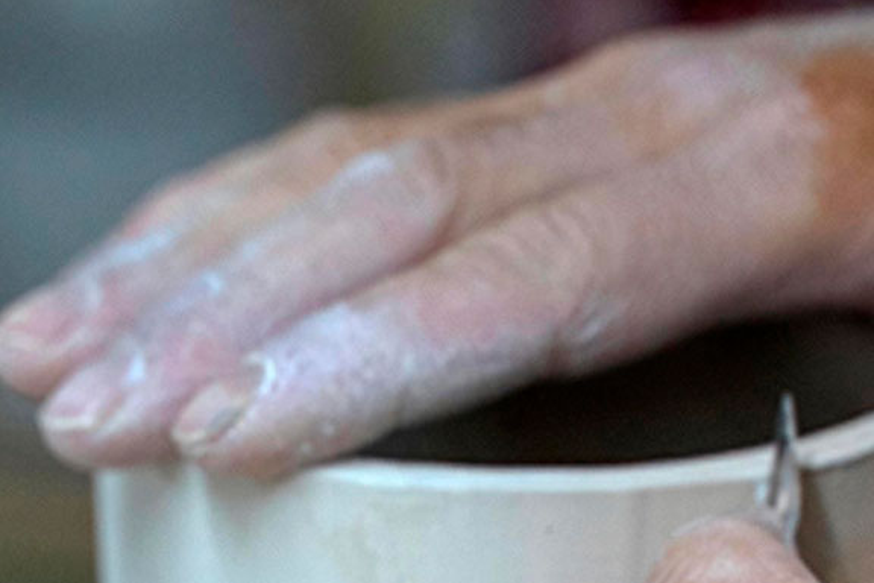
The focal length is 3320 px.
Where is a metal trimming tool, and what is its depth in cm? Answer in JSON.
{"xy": [785, 475], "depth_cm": 40.3}
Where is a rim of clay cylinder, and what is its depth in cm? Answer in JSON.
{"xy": [732, 465], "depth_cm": 40.6}
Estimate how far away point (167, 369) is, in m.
0.42
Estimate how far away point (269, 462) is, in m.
0.41
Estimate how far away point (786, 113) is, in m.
0.46
